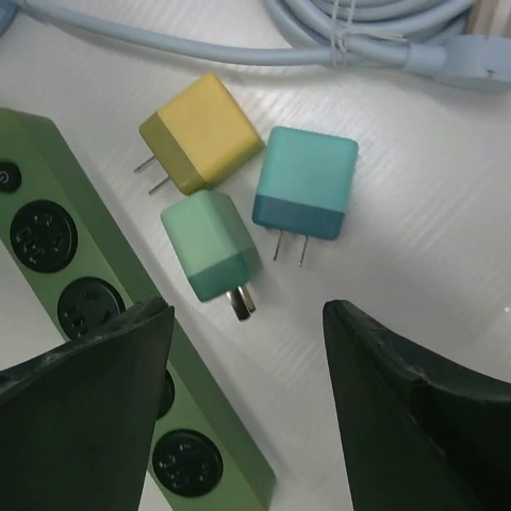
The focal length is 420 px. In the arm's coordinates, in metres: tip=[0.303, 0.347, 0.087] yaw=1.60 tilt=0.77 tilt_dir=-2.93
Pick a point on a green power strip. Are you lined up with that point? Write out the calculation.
Green power strip: at (20, 170)
Spot straight below the gripper: (272, 272)
Gap right in the image ≈ -0.122 m
Gap up in the image ≈ 0.052 m
Image right, in the arm's axes = (cos(yaw), sin(yaw)) = (cos(1.60), sin(1.60)) = (-0.029, 1.000)
Image up, in the arm's axes = (-sin(yaw), cos(yaw)) = (-1.000, -0.029)
Move = gap right × image right + gap up × image up = -0.122 × (-0.029, 1.000) + 0.052 × (-1.000, -0.029) = (-0.048, -0.124) m
Goal = tip + move = (0.303, 0.347) + (-0.048, -0.124) = (0.255, 0.223) m
Length of the move = √((-0.048)² + (-0.124)²) = 0.133 m
Lined up (within 0.02 m)? 0.133 ≥ 0.02, so no
